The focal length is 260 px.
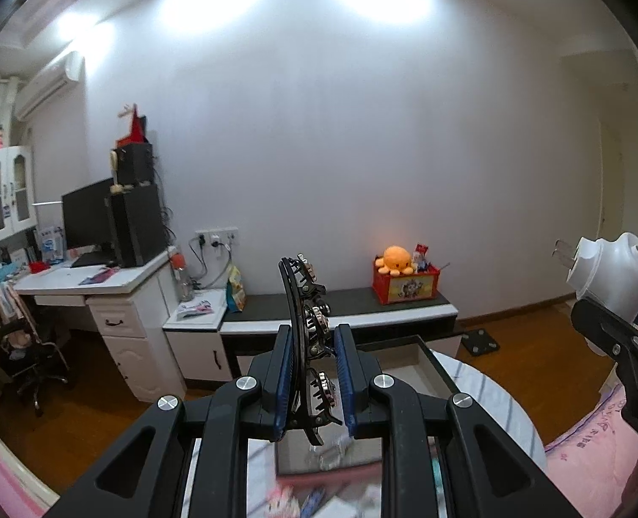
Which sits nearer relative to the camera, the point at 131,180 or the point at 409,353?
the point at 409,353

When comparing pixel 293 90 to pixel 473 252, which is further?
pixel 473 252

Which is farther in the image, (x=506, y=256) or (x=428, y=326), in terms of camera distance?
(x=506, y=256)

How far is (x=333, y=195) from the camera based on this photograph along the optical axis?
132.2 cm

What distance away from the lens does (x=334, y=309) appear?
128.5cm

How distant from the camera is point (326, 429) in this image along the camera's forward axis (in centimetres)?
32.2

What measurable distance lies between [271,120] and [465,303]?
66.23 inches

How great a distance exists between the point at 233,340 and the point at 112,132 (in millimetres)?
1423

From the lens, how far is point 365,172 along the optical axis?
1.296m

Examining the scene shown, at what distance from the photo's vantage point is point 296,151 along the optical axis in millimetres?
1234

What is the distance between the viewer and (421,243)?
4.761 ft

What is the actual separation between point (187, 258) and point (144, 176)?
526 millimetres

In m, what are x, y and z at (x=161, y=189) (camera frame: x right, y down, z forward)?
(-0.864, -0.388, 1.217)

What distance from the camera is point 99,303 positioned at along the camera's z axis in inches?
32.41

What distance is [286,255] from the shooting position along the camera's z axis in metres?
1.401

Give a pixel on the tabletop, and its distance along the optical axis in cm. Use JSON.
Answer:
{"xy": [491, 405], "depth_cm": 32.7}

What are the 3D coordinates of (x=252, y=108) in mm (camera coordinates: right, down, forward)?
(-331, -767, 1139)

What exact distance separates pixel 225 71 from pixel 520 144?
1.911m
